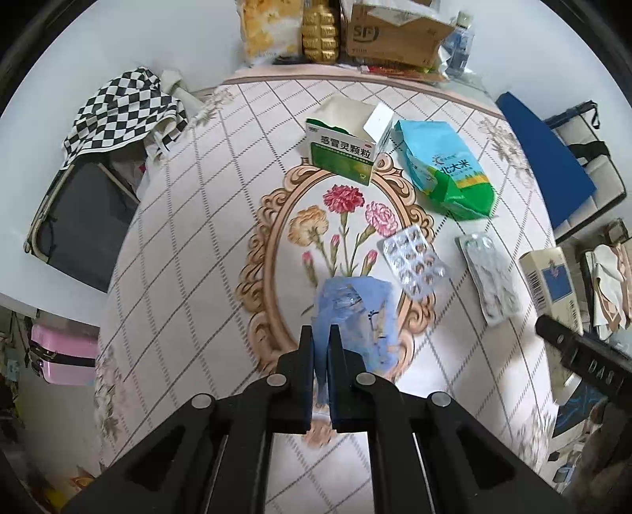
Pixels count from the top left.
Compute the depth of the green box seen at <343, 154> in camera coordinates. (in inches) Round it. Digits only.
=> 10
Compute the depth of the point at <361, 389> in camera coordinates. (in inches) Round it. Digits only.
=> 3
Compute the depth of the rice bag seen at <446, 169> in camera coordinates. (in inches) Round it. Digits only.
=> 10
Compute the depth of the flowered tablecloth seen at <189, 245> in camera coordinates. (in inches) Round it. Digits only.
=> 11
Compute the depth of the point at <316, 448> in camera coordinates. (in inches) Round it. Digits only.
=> 8
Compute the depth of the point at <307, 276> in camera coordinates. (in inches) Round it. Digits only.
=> 10
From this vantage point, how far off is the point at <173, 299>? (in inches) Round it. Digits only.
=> 10
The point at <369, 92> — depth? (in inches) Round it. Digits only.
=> 15
